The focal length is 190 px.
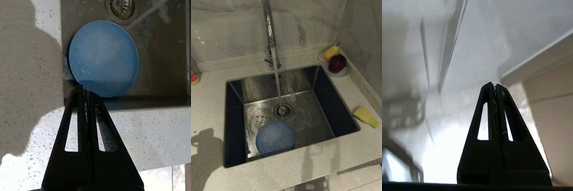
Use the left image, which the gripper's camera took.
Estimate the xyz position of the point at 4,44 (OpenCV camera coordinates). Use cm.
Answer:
(-11.4, -6.4, 23.2)

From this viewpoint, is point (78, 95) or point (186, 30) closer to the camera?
point (78, 95)

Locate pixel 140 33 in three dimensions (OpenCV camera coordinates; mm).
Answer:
(128, -181, 602)

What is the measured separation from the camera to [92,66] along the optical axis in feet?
1.685

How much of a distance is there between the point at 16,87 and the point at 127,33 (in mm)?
391

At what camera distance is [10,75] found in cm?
23.4

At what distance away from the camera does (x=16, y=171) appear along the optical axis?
0.232 meters

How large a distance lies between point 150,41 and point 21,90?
0.478 meters

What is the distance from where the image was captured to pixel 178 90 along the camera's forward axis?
0.648 meters

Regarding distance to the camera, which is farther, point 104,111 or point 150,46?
point 150,46

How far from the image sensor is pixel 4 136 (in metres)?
0.227

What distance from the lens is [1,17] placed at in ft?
0.762

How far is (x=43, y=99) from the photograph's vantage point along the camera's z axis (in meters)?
0.252

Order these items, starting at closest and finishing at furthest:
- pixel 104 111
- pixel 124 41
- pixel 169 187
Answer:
1. pixel 104 111
2. pixel 124 41
3. pixel 169 187

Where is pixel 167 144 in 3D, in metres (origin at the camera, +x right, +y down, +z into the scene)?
(0.116, 0.082, 0.341)

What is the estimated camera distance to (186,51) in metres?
0.670

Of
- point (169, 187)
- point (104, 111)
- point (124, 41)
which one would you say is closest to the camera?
point (104, 111)

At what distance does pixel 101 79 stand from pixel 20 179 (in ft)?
1.120

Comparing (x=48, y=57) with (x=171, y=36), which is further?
(x=171, y=36)

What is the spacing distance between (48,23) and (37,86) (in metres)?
0.087

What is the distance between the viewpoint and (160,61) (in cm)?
62.7

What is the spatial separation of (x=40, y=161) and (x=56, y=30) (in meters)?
0.178
